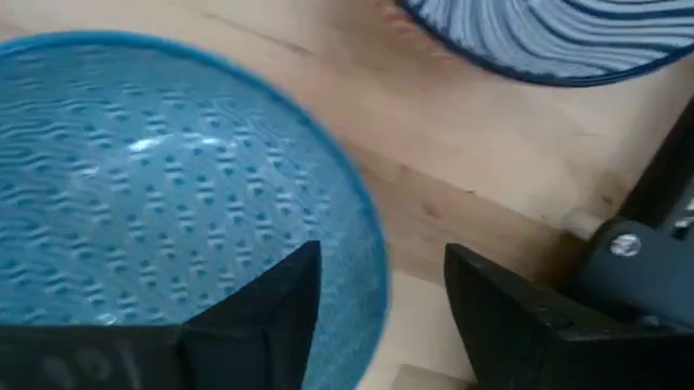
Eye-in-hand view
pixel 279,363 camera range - 6.6 centimeters
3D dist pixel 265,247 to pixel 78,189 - 6.7 centimeters
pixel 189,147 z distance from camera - 12.2 centimeters
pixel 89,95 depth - 11.3 centimeters
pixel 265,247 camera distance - 13.5 centimeters
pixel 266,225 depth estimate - 13.3 centimeters
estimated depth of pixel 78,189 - 12.1 centimeters
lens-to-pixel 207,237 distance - 13.2 centimeters
